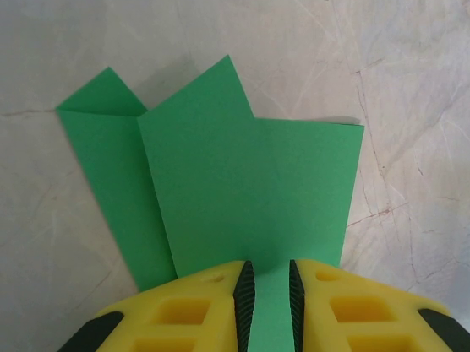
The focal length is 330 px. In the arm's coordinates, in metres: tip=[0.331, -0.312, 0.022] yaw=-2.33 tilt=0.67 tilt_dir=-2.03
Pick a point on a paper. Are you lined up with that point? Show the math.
Paper: pixel (245, 192)
Going straight down, the gripper lands at: (262, 271)
Offset right in the image ≈ -0.005 m
Offset up in the image ≈ 0.026 m
Image right, in the arm's axes = (cos(yaw), sin(yaw)) = (cos(-2.33), sin(-2.33)) = (-0.688, -0.725)
Image up, in the arm's axes = (-sin(yaw), cos(yaw)) = (0.725, -0.688)
Move = offset right × image right + offset up × image up = -0.005 × (-0.688, -0.725) + 0.026 × (0.725, -0.688) = (0.022, -0.014) m
Target = tip + move = (0.331, -0.312) + (0.022, -0.014) = (0.353, -0.326) m
Distance to move = √(0.022² + (-0.014)²) = 0.026 m
Lined up (within 0.02 m)? 0.026 ≥ 0.02, so no
